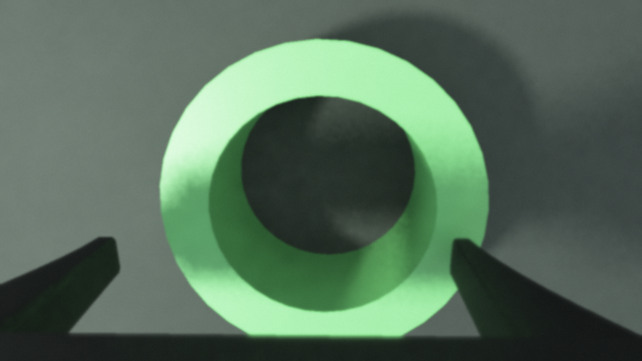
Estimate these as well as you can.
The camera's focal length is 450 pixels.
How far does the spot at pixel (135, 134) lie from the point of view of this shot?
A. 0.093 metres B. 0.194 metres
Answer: B
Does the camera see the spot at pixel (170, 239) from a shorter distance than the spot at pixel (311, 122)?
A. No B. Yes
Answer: B
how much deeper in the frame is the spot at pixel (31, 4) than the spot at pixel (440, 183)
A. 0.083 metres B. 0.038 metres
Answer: B
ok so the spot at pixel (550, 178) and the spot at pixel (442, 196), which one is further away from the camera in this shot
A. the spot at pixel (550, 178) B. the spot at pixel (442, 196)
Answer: A
